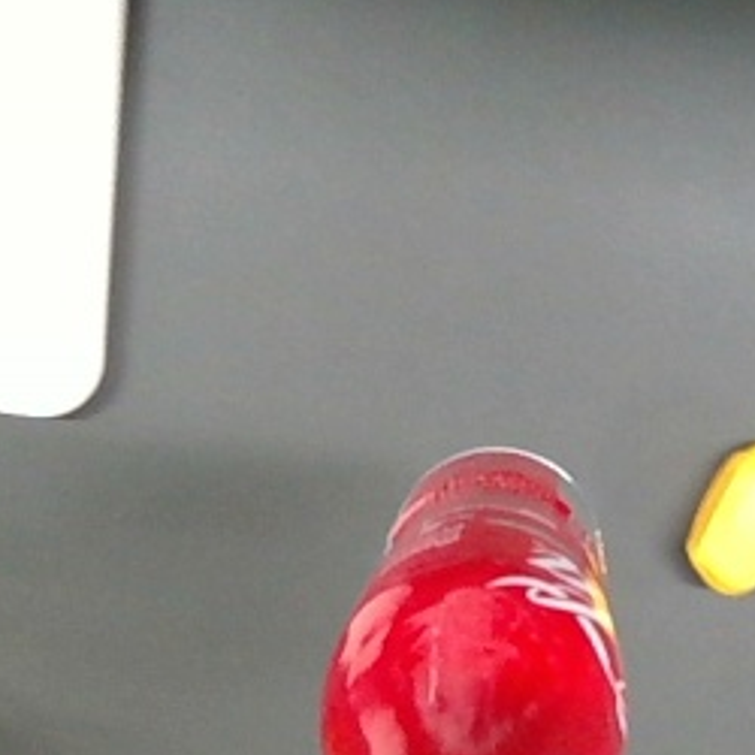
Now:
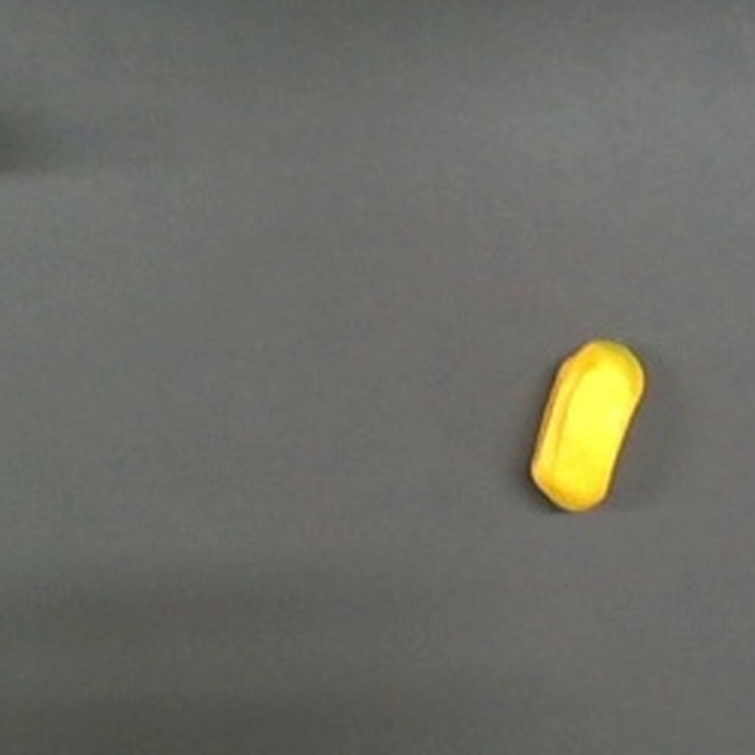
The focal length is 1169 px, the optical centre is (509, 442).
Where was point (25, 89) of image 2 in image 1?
[275, 120]
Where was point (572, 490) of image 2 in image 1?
[725, 574]
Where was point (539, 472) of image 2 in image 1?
[695, 552]
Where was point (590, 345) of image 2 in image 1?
out of view
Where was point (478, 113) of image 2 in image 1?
[696, 208]
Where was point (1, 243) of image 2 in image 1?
[228, 259]
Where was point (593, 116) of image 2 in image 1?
out of view
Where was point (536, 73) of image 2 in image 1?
out of view
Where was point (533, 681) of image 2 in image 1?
[650, 735]
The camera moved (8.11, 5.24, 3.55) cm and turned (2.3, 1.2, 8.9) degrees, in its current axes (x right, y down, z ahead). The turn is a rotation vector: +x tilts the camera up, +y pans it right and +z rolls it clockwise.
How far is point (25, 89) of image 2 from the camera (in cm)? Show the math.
Match in image 1: (275, 120)
Lens distortion: small
With the camera's turn undone = (275, 120) rotated by (-2.3, -1.2, -8.9) degrees = (209, 210)
Disparity in x = 209 - 25 = 184 px
Pixels from centre = 209 - 509 = -300 px
Depth = (focal length · move right - pixels from centre · move ahead) / disparity = (1169 · 8.11 - (-300) · 3.55) / 184 = (9480.59 - (-1065)) / 184 = 10545.59 / 184 = 57.3 cm
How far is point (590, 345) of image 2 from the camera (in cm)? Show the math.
Match in image 1: out of view, so can't triangulate
Estimated depth ≈ 56.6 cm
